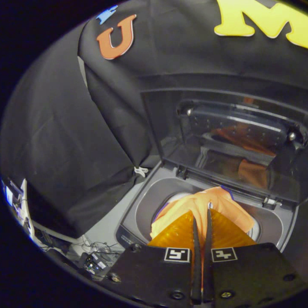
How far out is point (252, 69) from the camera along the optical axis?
0.839 feet

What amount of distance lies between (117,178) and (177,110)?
117.0 cm

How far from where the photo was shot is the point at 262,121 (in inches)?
4.88

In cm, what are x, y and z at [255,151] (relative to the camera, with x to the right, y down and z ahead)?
(14.8, -0.5, 16.5)

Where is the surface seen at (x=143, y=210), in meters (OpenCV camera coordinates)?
(-0.036, 0.159, 0.323)

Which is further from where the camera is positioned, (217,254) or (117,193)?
(117,193)

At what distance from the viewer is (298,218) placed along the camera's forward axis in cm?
12.1

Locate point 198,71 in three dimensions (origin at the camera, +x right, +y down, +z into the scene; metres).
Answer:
(0.122, -0.332, 0.383)

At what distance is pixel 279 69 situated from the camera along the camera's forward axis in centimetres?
19.0

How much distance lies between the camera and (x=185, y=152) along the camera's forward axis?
279 millimetres

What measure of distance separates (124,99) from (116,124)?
0.244 meters

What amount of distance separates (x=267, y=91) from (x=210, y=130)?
0.318m

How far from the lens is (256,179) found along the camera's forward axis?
0.197 metres

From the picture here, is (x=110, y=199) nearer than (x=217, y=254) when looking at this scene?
No

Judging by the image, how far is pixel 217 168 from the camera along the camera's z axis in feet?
0.823

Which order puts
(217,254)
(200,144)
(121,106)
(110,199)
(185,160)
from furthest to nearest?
(110,199) > (121,106) > (185,160) > (200,144) > (217,254)

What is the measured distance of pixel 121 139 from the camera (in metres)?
1.043

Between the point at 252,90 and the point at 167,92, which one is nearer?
the point at 167,92

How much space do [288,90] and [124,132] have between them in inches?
38.99

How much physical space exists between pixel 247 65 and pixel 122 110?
2.538 ft

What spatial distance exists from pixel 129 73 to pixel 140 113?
0.292 meters

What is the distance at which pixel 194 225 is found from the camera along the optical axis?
10.4 cm

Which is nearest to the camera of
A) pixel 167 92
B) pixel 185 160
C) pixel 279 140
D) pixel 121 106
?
pixel 279 140
